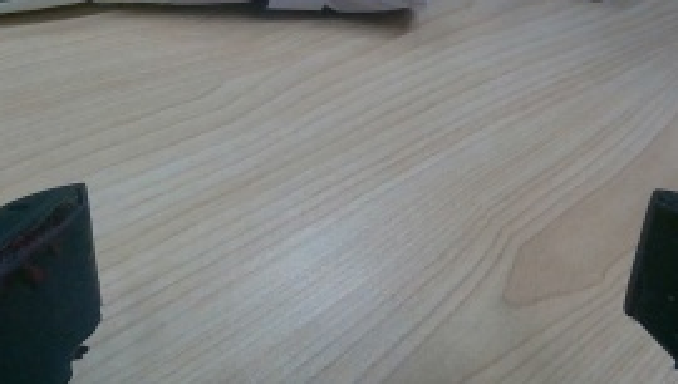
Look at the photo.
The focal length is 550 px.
### Are the camera and pixel (61, 3) separated by more than 52 centimetres? Yes or no?
no

### Are the camera and pixel (272, 56) separated by more than 10 centimetres? Yes or no?
yes

### Are the camera and pixel (352, 74) separated by more than 40 centimetres? Yes or no?
no

### Are the camera and pixel (154, 184) separated by more than 9.2 centimetres? Yes or no?
yes

### Are the camera and pixel (179, 294) separated by more than 8 centimetres? Yes or no?
yes

### Are the camera and pixel (385, 214) separated by more than 10 centimetres? Yes or no?
yes

### If I'm looking through this camera, how far away is pixel (410, 237)?
16.8 centimetres

